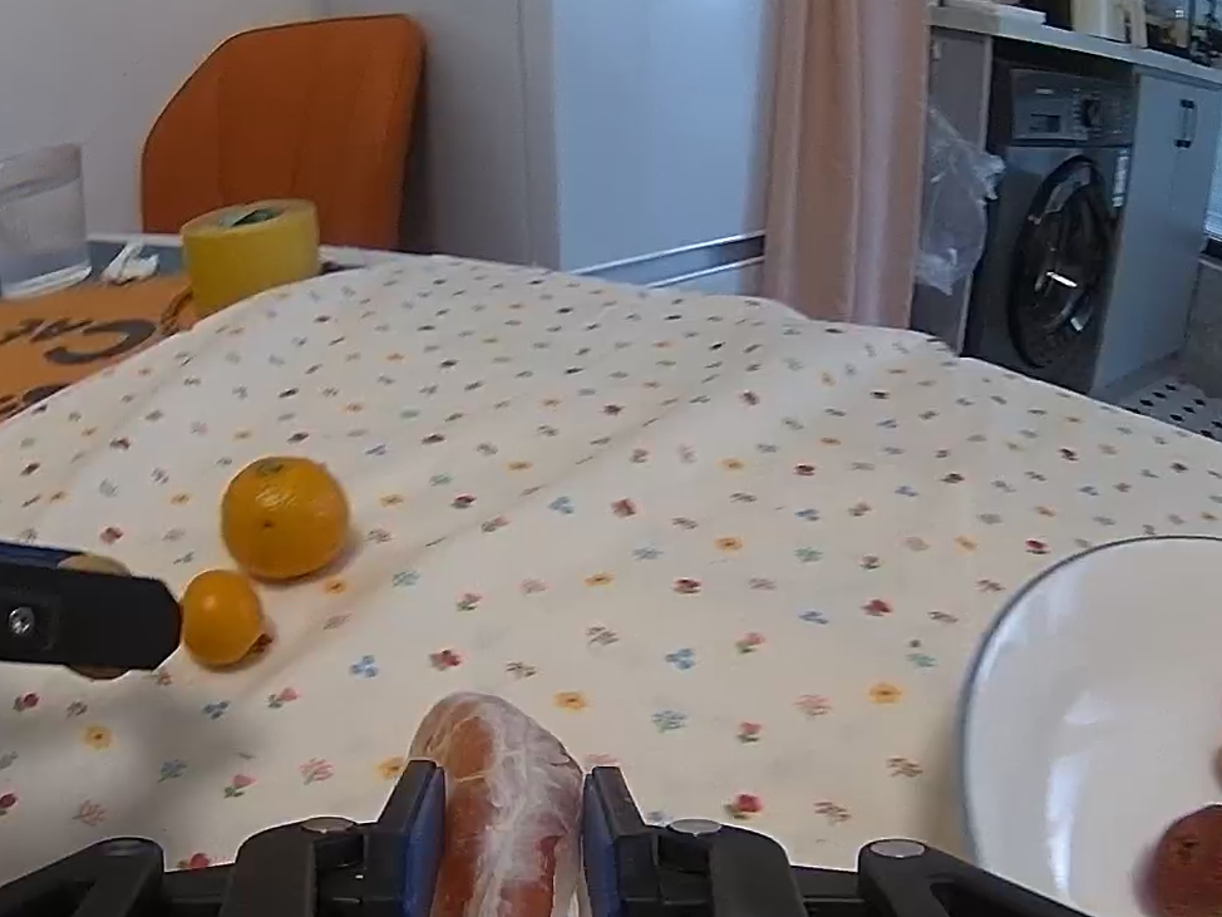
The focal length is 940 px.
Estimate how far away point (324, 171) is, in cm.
103.3
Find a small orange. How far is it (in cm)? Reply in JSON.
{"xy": [280, 509], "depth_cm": 26.9}
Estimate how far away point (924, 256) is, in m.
1.307
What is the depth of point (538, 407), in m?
0.373
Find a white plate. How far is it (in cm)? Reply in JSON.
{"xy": [1095, 725], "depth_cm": 19.5}
